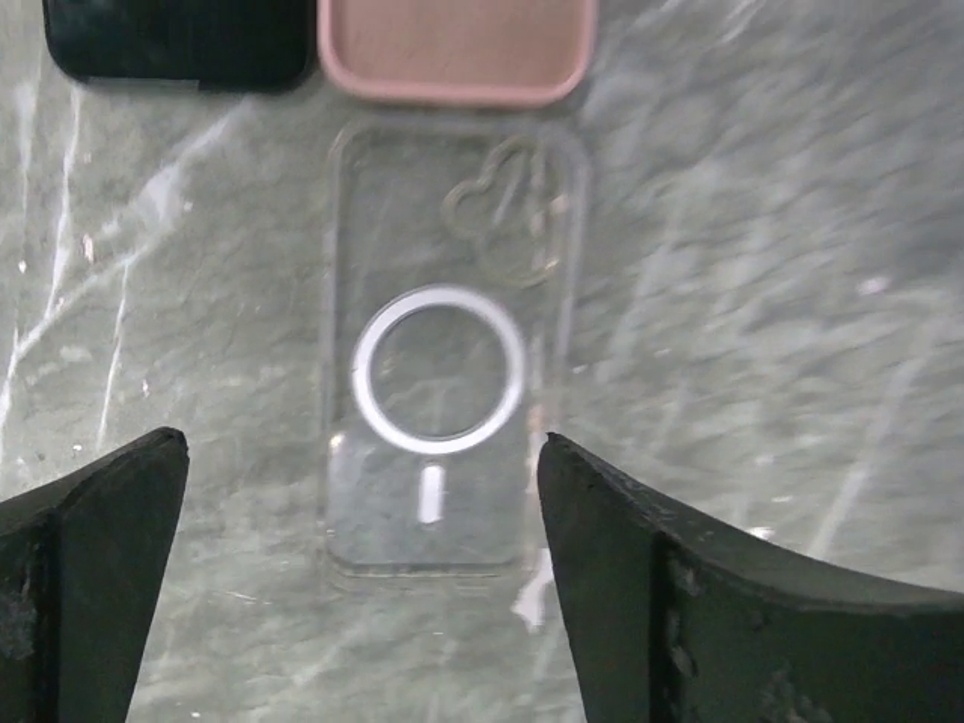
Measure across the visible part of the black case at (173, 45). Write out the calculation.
True span: about 7.1 cm
Opposite edges: (47, 45), (312, 45)
Apparent span = 312 - 47 = 265 px
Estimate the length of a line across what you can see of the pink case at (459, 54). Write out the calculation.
True span: about 7.6 cm
Opposite edges: (320, 54), (592, 54)
Apparent span = 592 - 320 = 272 px
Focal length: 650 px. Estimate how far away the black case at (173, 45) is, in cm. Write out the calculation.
Depth = focal length * true span / apparent span = 650 * 7.1 / 265 = 17.4 cm
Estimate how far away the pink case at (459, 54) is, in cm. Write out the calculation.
Depth = focal length * true span / apparent span = 650 * 7.6 / 272 = 18.2 cm
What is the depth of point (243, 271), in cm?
19.7
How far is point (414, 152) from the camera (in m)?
0.193
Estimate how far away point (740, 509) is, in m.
0.233
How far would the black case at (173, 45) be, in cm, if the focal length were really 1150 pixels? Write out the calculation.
Depth = focal length * true span / apparent span = 1150 * 7.1 / 265 = 30.8 cm
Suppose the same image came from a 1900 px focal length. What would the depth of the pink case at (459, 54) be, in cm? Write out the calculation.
Depth = focal length * true span / apparent span = 1900 * 7.6 / 272 = 53.1 cm
